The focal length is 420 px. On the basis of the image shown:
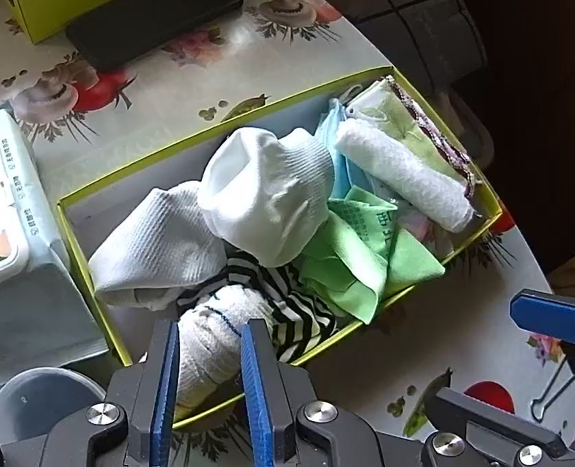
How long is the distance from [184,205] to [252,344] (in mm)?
131

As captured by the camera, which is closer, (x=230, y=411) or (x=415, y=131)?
(x=230, y=411)

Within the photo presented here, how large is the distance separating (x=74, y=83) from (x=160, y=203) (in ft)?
0.578

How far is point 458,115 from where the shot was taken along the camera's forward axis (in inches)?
32.04

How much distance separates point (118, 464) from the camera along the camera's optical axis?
0.220 ft

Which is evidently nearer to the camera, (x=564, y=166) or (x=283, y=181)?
(x=283, y=181)

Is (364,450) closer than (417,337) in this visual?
Yes

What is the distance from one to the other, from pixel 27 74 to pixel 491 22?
925 millimetres

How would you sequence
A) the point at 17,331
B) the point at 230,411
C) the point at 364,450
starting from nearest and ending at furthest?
the point at 364,450
the point at 17,331
the point at 230,411

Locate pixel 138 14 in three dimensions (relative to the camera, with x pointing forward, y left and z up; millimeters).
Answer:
(334, 130, 203)

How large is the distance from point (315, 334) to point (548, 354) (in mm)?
224

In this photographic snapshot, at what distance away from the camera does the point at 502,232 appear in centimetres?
33.2

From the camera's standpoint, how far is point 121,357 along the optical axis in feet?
0.679

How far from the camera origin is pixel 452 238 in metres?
0.284

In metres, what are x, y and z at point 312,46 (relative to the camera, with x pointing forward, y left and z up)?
(0.367, -0.029, 0.173)

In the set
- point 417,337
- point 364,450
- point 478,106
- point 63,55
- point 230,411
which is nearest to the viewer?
point 364,450

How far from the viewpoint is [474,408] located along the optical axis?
0.398 ft

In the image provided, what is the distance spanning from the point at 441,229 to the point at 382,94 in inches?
4.31

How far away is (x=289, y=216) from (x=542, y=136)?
90.0 cm

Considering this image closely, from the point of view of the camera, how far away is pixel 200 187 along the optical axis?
22.8 cm

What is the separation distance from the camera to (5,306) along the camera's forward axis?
0.606 ft

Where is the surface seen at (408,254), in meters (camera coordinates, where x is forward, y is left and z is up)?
(0.258, -0.077, -0.013)

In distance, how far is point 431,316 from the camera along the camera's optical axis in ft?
0.958
